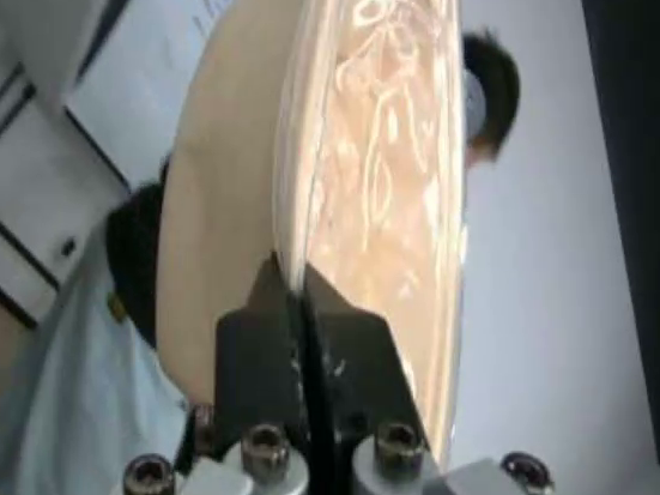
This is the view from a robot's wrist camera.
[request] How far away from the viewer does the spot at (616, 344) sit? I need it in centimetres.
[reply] 476 cm
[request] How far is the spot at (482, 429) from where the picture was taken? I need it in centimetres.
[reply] 446 cm
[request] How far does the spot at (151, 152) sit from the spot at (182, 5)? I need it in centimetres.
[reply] 52 cm
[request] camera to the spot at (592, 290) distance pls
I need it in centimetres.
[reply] 439 cm
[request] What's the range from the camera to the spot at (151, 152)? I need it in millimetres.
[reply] 2665 mm
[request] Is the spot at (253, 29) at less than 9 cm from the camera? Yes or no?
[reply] no
